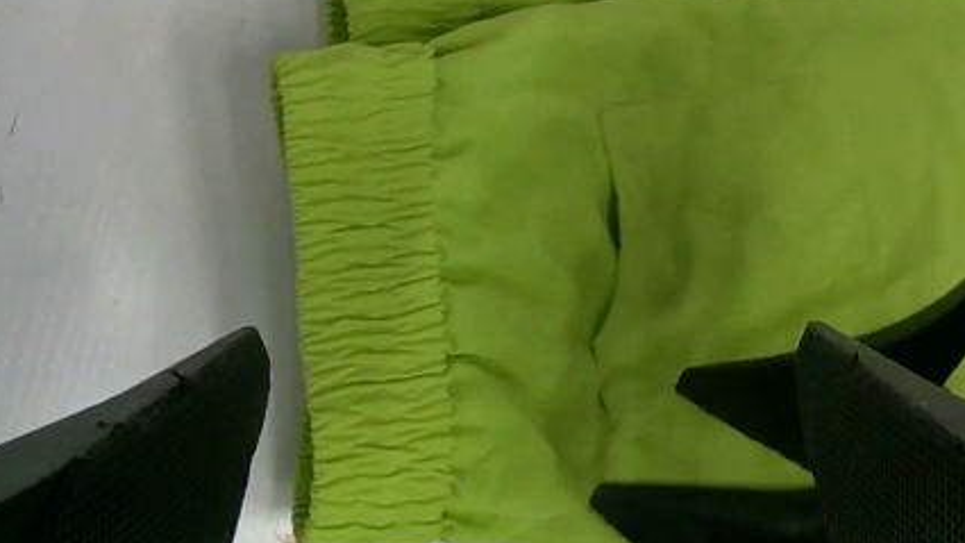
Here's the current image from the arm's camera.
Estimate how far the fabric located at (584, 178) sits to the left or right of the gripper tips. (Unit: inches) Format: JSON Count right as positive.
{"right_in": 0.9}
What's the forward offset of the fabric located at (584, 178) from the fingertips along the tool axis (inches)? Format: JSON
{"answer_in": 5.7}
